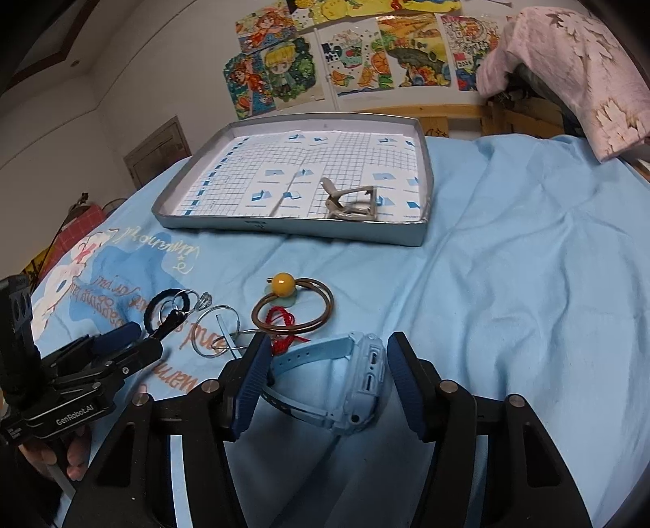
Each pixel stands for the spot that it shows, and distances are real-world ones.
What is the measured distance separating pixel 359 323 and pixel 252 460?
104 millimetres

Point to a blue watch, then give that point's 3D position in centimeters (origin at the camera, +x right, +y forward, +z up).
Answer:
[362, 382], at (1.6, 10.6, -4.9)

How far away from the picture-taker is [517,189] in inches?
8.14

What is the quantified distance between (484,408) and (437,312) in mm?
82

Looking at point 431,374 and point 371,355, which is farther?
point 371,355

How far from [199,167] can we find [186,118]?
134.2 centimetres

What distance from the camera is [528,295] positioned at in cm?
11.7

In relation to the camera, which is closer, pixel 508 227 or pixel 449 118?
pixel 508 227

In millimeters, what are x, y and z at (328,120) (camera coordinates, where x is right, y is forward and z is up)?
(4, 365, 258)

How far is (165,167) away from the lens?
1504 mm

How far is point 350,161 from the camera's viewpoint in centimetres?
31.3

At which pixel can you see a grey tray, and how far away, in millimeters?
[293, 230], 236 millimeters

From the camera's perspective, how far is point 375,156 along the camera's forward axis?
316 millimetres

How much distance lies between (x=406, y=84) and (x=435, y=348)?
3.660ft

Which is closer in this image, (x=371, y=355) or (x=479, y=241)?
(x=371, y=355)

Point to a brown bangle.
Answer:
(293, 313)

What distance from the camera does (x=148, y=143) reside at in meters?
1.386

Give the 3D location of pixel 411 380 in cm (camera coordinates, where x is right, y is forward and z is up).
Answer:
(3.0, 7.9, -3.7)

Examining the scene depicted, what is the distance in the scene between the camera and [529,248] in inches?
5.40

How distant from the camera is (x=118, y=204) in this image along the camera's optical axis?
1609 millimetres

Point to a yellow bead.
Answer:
(283, 283)

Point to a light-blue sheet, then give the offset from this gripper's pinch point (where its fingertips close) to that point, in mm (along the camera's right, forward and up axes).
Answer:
[508,284], offset (113, -2, 30)
